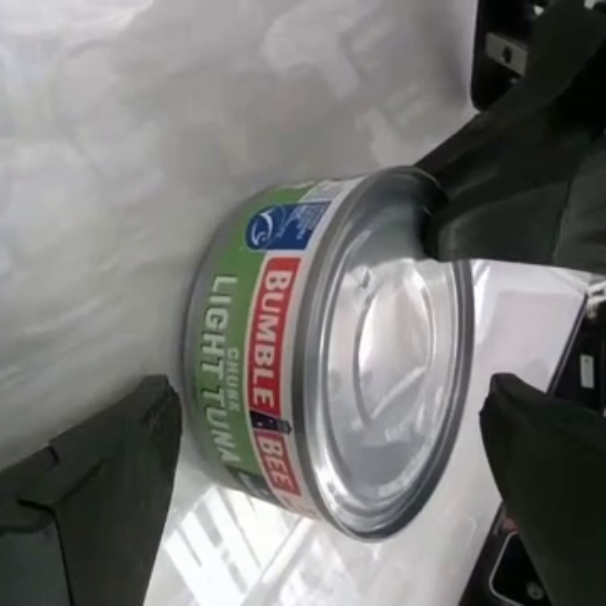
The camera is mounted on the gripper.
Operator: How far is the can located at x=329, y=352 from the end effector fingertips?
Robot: 0.6 inches
